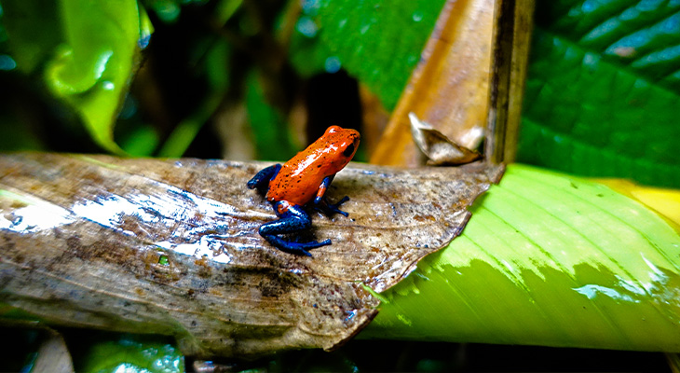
- d(the poison dart frog at (305, 187), the curled leaf tip at (439, 145)): 2.4 cm
- max dimension of the poison dart frog at (305, 187): 2.2 cm
